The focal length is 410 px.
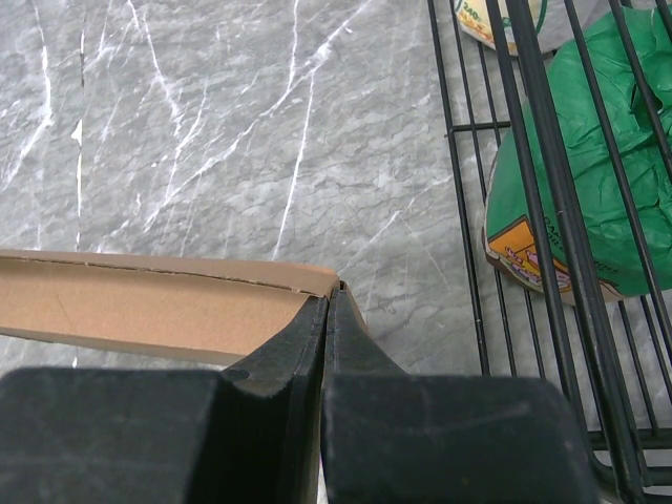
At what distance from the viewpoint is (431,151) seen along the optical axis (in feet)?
1.035

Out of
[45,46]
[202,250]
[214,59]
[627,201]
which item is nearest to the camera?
[627,201]

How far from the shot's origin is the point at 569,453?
0.098ft

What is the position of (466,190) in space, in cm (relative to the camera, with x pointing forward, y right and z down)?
(30.0, 8.9, -4.3)

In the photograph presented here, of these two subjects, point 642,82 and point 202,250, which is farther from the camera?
point 202,250

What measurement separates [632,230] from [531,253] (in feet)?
0.218

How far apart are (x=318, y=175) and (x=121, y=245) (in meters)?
0.166

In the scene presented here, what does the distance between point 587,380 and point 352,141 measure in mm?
232

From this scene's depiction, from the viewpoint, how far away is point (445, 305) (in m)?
0.277

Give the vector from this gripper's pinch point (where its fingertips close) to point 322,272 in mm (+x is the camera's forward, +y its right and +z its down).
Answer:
(9, -3, -10)

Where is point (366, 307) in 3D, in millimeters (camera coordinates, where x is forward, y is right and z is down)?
(284, 16, 39)

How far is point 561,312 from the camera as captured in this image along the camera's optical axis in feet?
0.445

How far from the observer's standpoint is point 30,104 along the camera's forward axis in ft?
1.276

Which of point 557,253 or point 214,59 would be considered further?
point 214,59

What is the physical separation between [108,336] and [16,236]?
0.261m

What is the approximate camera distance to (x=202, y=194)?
1.086ft

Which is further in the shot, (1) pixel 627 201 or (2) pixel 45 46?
(2) pixel 45 46

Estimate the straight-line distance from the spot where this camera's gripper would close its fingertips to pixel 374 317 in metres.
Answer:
0.137

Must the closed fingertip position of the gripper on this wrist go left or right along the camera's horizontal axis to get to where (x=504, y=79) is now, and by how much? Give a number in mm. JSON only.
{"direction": "right", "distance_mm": 71}

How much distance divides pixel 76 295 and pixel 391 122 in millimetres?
250

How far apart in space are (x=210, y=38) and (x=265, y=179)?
16.7 centimetres

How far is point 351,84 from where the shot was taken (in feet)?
1.136

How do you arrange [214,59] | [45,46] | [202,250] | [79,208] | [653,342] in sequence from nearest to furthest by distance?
1. [653,342]
2. [202,250]
3. [79,208]
4. [214,59]
5. [45,46]

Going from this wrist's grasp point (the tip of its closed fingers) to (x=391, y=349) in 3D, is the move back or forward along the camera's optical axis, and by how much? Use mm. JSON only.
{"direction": "forward", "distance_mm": 124}

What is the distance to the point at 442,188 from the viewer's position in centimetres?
30.5

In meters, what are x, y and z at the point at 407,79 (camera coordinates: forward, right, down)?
(0.340, 0.053, -0.141)

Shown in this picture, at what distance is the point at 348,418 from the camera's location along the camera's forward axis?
3.2 cm
